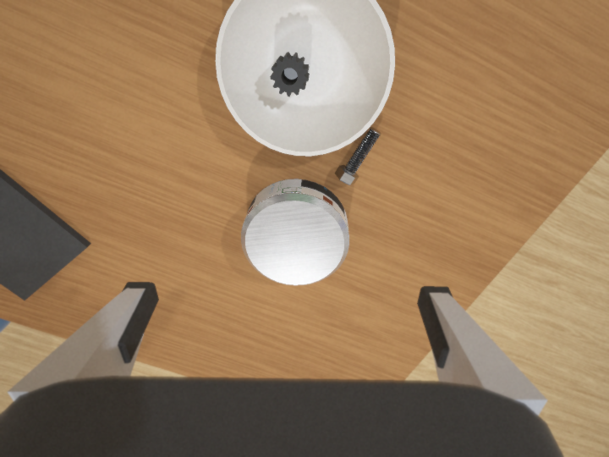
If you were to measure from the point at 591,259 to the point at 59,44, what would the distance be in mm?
1388

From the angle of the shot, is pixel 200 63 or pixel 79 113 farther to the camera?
pixel 79 113

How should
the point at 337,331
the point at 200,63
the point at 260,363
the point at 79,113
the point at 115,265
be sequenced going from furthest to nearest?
the point at 260,363 → the point at 337,331 → the point at 115,265 → the point at 79,113 → the point at 200,63

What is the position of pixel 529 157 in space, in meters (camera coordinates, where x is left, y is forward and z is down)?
(-0.170, 0.297, -0.054)

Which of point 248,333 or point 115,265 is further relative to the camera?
point 248,333

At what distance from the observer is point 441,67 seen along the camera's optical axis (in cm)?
26.7

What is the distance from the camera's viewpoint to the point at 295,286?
0.368 metres

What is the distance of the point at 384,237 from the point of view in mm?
337

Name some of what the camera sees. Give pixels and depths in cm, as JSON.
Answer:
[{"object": "can", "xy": [295, 232], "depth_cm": 29.7}, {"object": "tile", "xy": [32, 240], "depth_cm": 34.4}, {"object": "gear", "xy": [283, 79], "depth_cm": 25.7}, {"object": "bowl", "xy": [333, 58], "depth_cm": 26.4}, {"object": "bolt", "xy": [358, 157], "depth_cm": 29.0}]

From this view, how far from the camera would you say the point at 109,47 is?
0.883ft

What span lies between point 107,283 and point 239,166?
182mm

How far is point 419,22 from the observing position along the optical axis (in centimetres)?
25.4

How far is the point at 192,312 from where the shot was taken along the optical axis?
390 millimetres

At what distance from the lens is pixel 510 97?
0.905 ft

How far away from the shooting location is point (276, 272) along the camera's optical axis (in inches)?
12.47

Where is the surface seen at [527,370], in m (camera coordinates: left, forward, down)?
(-0.810, 1.423, 0.515)

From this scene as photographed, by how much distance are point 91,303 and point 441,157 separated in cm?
35.3

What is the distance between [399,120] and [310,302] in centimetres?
18.7
